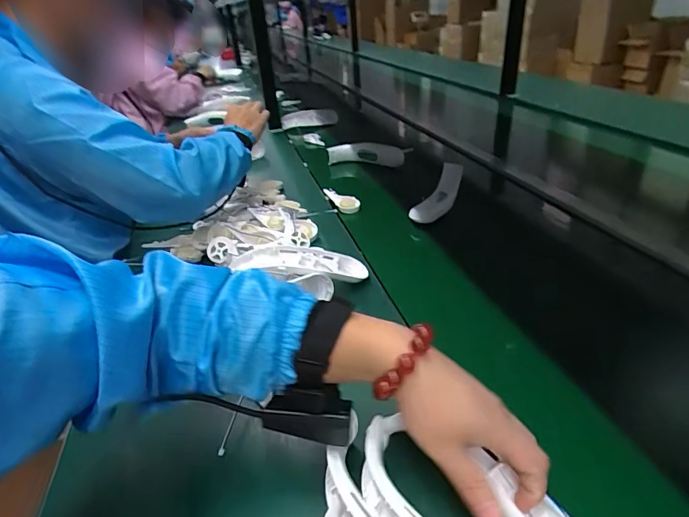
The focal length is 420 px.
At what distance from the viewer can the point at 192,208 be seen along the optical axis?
2.123ft

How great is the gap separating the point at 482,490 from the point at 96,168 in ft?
2.00

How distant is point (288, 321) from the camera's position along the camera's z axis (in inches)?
12.51

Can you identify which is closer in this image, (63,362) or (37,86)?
(63,362)

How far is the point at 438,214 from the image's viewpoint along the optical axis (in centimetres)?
80.3

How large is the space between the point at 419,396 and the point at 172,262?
0.21 metres

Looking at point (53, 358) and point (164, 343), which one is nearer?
point (53, 358)

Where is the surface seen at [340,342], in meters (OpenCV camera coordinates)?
(-0.003, 0.063, 0.317)

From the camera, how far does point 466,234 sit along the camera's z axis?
5.336ft

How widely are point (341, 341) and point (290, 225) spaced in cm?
43.5

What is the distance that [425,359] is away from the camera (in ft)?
1.00

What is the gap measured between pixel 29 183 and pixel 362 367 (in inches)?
24.09

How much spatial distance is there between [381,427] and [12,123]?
62.4cm

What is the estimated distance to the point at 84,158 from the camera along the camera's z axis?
1.926ft

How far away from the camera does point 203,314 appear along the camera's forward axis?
316 millimetres

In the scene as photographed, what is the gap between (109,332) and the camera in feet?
0.87

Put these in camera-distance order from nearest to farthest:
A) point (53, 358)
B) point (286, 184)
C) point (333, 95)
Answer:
1. point (53, 358)
2. point (286, 184)
3. point (333, 95)

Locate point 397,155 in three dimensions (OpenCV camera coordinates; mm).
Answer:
(126, -248, 1016)

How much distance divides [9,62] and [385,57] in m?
1.77

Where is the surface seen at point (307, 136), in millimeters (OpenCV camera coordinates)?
(-112, -369, 1275)

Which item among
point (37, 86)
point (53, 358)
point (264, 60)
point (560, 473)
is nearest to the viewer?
point (53, 358)

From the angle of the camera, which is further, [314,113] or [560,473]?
[314,113]

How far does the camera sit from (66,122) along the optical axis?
1.889ft
